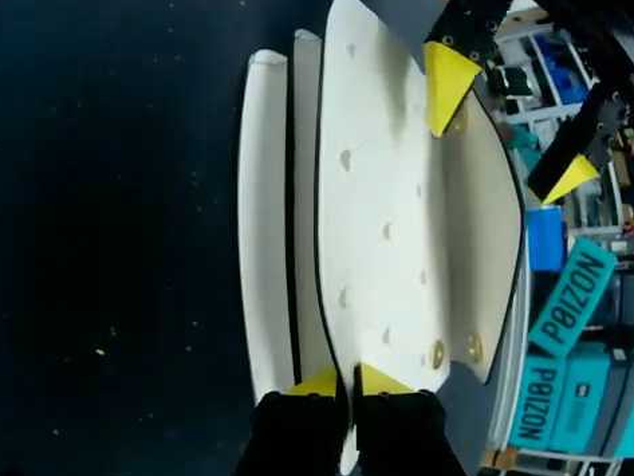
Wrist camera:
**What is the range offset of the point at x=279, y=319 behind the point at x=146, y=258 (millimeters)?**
about 31 mm

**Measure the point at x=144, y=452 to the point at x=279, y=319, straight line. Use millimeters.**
about 93 mm

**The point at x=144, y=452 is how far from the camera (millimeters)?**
about 78 mm

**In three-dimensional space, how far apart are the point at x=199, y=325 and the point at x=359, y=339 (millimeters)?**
about 66 mm

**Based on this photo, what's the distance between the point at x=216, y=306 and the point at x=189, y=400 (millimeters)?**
about 44 mm

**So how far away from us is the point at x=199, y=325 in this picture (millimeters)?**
about 108 mm

